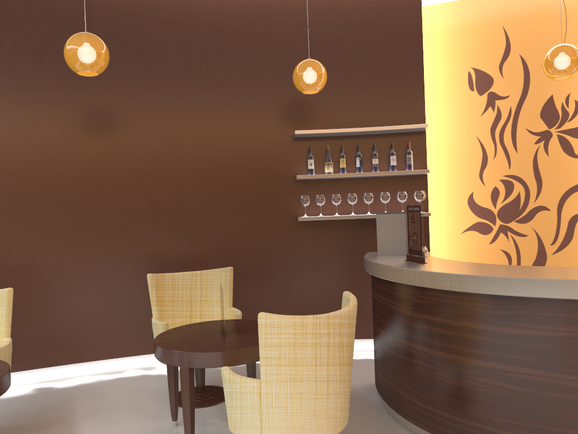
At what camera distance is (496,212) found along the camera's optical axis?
18.5ft

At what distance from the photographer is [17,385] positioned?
453cm

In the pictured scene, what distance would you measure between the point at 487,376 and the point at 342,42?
3.69m

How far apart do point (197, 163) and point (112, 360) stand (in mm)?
2152

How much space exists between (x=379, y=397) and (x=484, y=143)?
321 cm

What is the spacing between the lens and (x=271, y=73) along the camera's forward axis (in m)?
5.22

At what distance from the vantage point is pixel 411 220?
3503 millimetres

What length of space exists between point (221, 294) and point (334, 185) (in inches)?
88.8

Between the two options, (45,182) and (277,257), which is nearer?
(45,182)

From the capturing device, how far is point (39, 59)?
4.67 meters

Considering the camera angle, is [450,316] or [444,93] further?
[444,93]

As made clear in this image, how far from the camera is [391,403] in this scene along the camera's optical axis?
11.4ft

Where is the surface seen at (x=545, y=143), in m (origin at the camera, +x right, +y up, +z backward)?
(2.78, 0.80, -5.43)

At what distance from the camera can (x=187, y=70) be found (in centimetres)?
508

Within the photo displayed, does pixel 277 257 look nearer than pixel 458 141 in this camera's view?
Yes

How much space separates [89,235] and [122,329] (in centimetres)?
97

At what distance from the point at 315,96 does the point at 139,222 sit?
2220 millimetres

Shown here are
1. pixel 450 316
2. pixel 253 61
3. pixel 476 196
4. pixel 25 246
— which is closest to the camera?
pixel 450 316

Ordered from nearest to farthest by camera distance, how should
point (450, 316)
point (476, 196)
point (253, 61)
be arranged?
point (450, 316), point (253, 61), point (476, 196)

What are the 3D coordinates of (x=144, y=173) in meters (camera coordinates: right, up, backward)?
(-1.44, 0.44, -4.99)

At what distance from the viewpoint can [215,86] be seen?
514cm

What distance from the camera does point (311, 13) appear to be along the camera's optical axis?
5225 millimetres

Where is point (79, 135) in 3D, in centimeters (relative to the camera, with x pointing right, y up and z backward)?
(-201, 78, -480)
